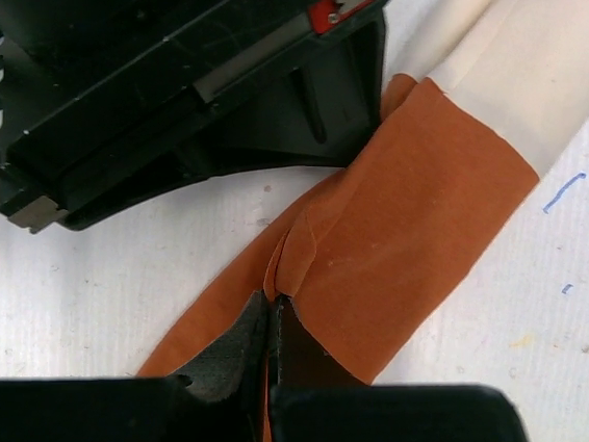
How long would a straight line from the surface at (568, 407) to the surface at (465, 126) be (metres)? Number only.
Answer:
0.142
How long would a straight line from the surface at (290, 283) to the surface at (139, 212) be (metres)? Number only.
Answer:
0.073
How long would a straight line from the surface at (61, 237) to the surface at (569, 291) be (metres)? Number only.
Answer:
0.230
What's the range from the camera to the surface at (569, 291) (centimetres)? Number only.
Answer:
18.3
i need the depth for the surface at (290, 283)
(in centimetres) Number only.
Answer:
16.7
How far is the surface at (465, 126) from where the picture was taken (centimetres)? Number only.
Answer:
16.8
